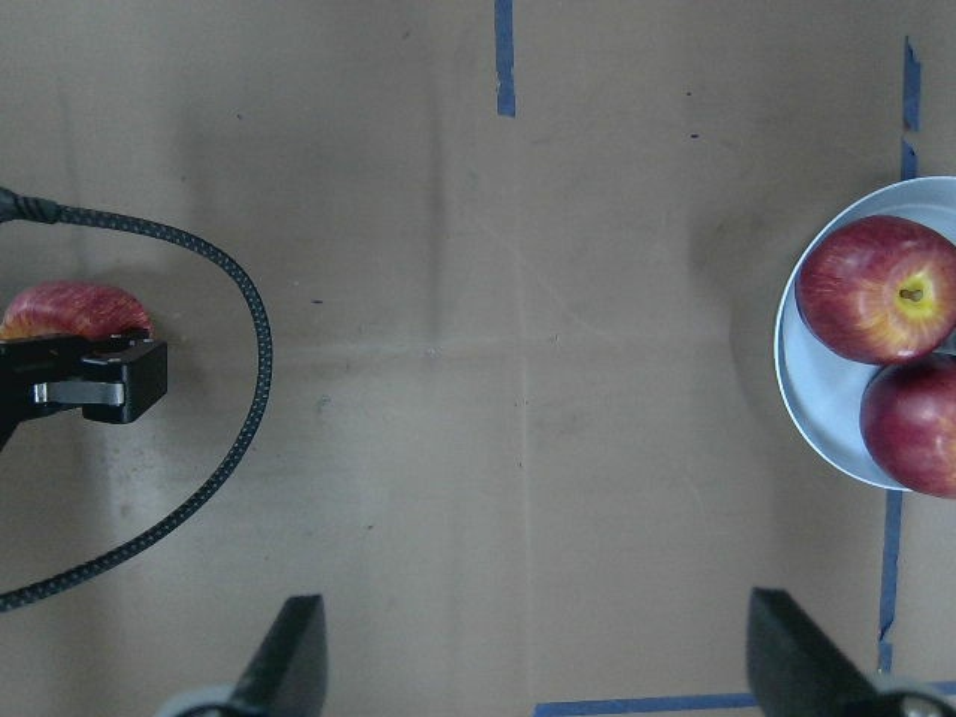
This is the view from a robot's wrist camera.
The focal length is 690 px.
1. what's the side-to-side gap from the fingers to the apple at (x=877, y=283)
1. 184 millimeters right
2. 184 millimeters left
1
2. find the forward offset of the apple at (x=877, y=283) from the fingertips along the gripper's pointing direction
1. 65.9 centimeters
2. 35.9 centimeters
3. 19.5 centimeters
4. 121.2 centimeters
3
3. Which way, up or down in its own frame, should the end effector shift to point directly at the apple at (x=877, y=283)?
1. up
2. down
1
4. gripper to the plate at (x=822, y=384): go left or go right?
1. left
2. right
2
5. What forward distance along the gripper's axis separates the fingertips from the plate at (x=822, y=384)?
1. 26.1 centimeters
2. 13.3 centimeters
1
